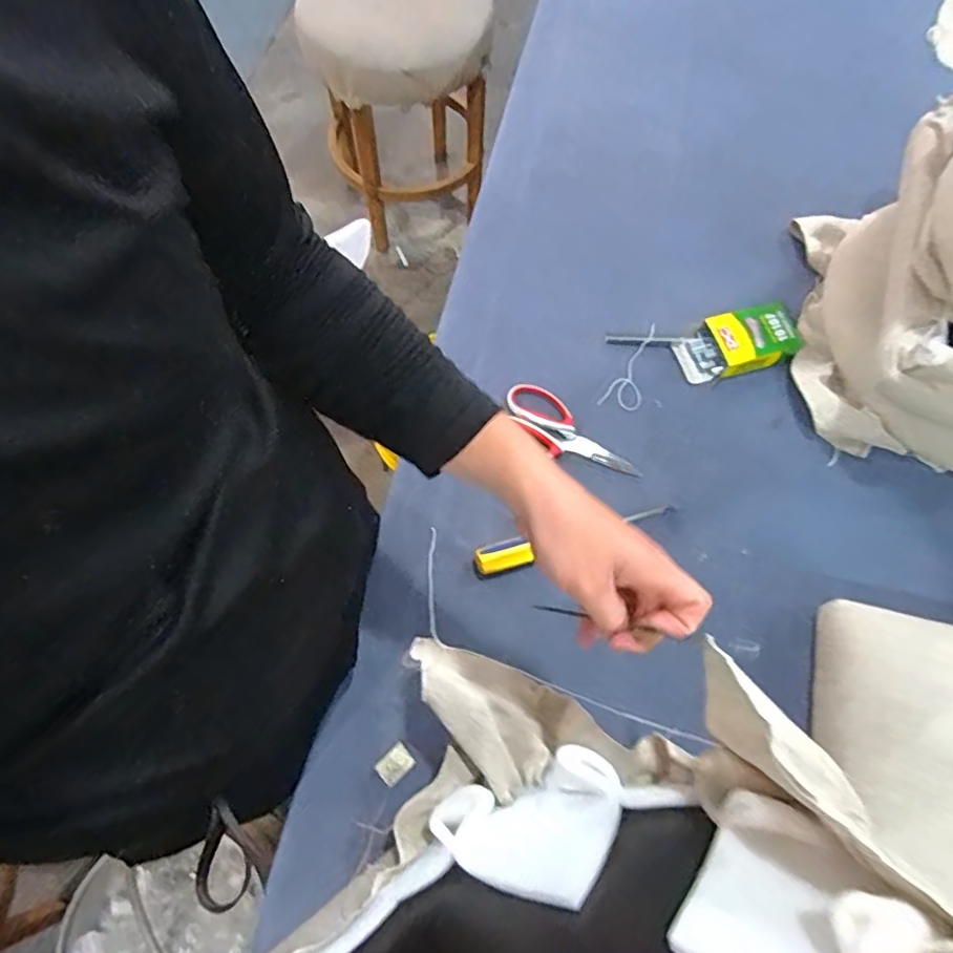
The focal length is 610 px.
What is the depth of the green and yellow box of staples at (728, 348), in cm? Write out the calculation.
Edges: (675, 359), (795, 326)
True size ~ 16.7 cm
Size in pixels = sqrt((795 - 675)**2 + (359 - 326)**2) = 124 px
Distance from the camera = focal length * true size / size in pixels = 610 * 16.7 / 124 = 82.2 cm
